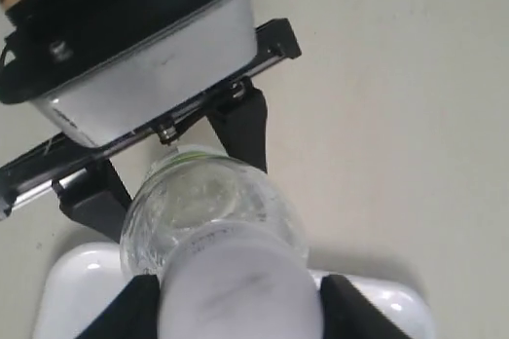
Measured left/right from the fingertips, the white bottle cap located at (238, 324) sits 0.1 centimeters to the left.
